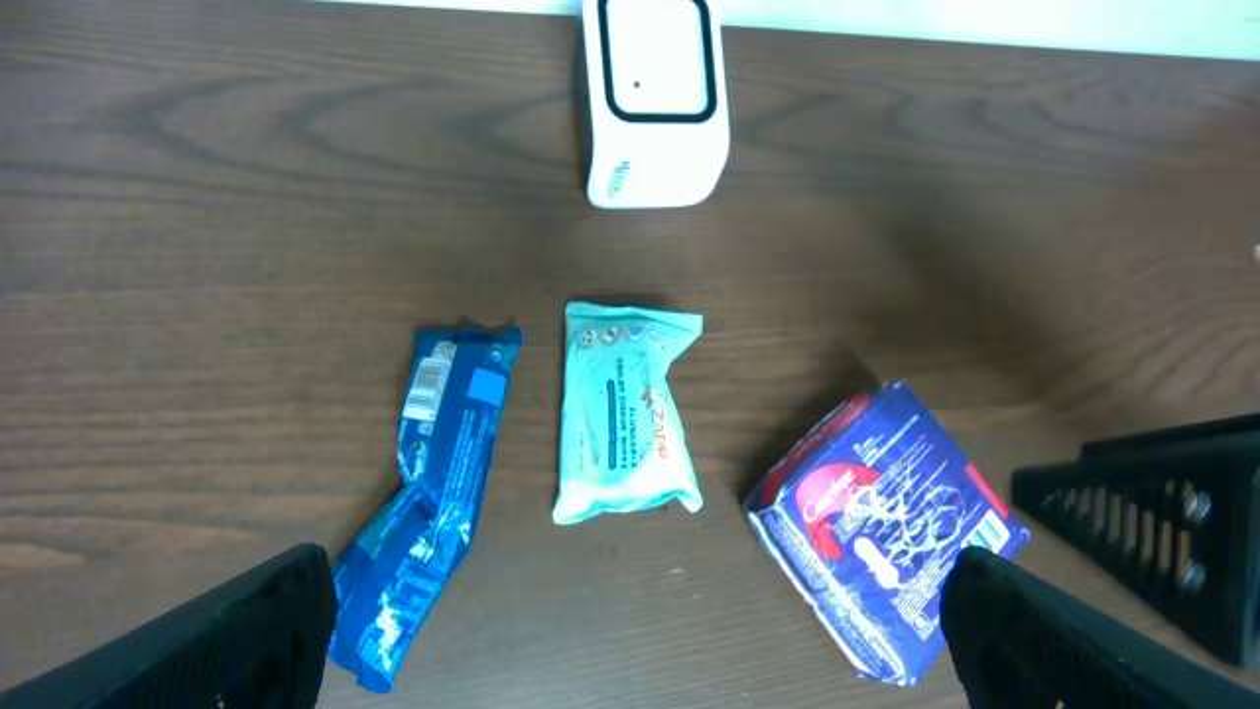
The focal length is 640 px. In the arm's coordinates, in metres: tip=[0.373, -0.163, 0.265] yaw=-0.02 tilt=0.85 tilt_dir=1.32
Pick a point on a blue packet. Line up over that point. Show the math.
Blue packet: pixel (396, 564)
Spot straight below the gripper: (501, 595)
Gap right in the picture ~ -0.053 m
Gap up in the picture ~ 0.013 m
Picture right, in the arm's axes = (cos(yaw), sin(yaw)) = (cos(-0.02), sin(-0.02)) = (1.000, -0.020)
Picture up, in the arm's axes = (-sin(yaw), cos(yaw)) = (0.020, 1.000)
Move = gap right * picture right + gap up * picture up = -0.053 * (1.000, -0.020) + 0.013 * (0.020, 1.000) = (-0.053, 0.014) m
New position = tip + move = (0.373, -0.163) + (-0.053, 0.014) = (0.320, -0.149) m
Distance to move = sqrt((-0.053)**2 + 0.014**2) = 0.055 m
Lined up already (within 0.02 m)? 0.055 >= 0.02, so no
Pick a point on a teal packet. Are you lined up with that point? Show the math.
Teal packet: pixel (627, 471)
Spot straight below the gripper: (501, 595)
Gap right in the picture ~ 0.059 m
Gap up in the picture ~ 0.063 m
Picture right, in the arm's axes = (cos(yaw), sin(yaw)) = (cos(-0.02), sin(-0.02)) = (1.000, -0.020)
Picture up, in the arm's axes = (-sin(yaw), cos(yaw)) = (0.020, 1.000)
Move = gap right * picture right + gap up * picture up = 0.059 * (1.000, -0.020) + 0.063 * (0.020, 1.000) = (0.060, 0.062) m
New position = tip + move = (0.373, -0.163) + (0.060, 0.062) = (0.433, -0.101) m
Distance to move = sqrt(0.060**2 + 0.062**2) = 0.086 m
Lined up (within 0.02 m)? 0.086 >= 0.02, so no
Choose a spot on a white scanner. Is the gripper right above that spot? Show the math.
White scanner: pixel (650, 38)
Spot straight below the gripper: (501, 595)
Gap right in the picture ~ 0.056 m
Gap up in the picture ~ 0.315 m
Picture right, in the arm's axes = (cos(yaw), sin(yaw)) = (cos(-0.02), sin(-0.02)) = (1.000, -0.020)
Picture up, in the arm's axes = (-sin(yaw), cos(yaw)) = (0.020, 1.000)
Move = gap right * picture right + gap up * picture up = 0.056 * (1.000, -0.020) + 0.315 * (0.020, 1.000) = (0.062, 0.314) m
New position = tip + move = (0.373, -0.163) + (0.062, 0.314) = (0.435, 0.151) m
Distance to move = sqrt(0.062**2 + 0.314**2) = 0.320 m
Lined up (within 0.02 m)? 0.320 >= 0.02, so no
